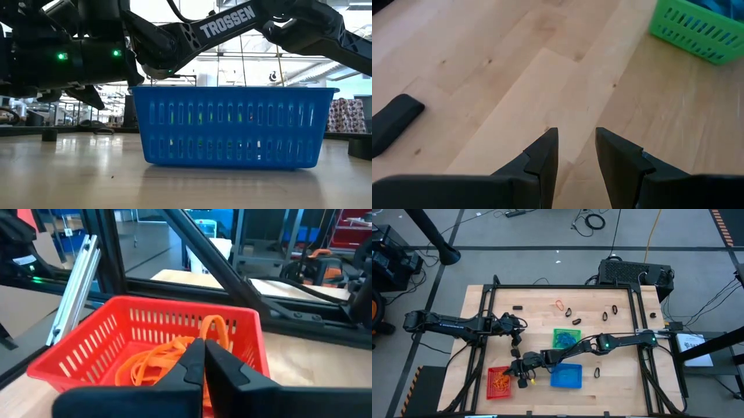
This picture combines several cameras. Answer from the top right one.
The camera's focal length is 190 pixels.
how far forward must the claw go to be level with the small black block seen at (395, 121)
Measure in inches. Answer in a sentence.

Measured along the approach axis, the fingertips are short of the small black block seen at (395, 121) by 2.1 inches.

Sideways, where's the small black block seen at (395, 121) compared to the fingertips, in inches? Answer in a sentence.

Compared with the fingertips, the small black block seen at (395, 121) sits off to the side by 6.1 inches to the left.

